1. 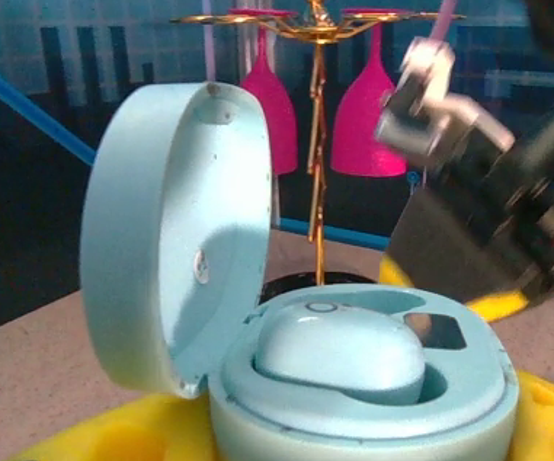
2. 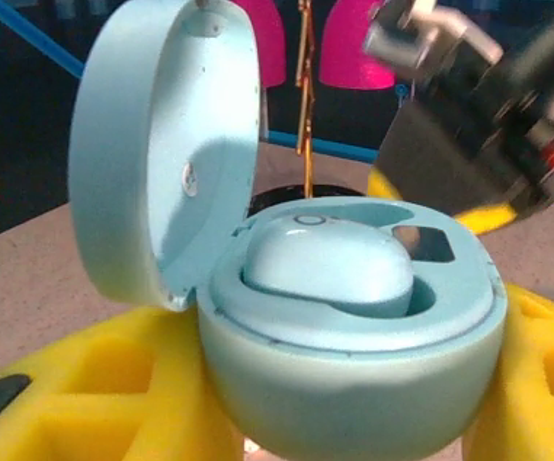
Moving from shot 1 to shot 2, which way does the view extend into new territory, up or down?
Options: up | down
down
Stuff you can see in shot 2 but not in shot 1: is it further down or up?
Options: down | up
down
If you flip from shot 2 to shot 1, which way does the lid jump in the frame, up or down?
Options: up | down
down
